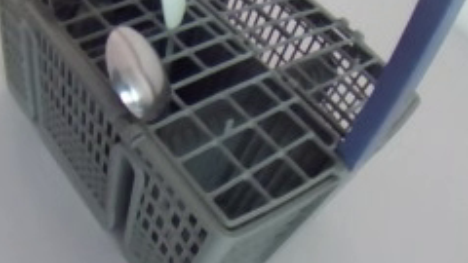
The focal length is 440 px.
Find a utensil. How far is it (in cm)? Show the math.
Position in the image: (135, 67)
Opposite edges: (112, 85), (161, 60)
Size in pixels = √((161 - 112)² + (85 - 60)²) = 55 px
Real size ≈ 2.1 cm
Depth = focal length · real size / size in pixels = 440 · 2.1 / 55 = 16.8 cm
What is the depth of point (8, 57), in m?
0.258
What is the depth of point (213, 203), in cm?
15.7
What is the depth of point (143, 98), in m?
0.163
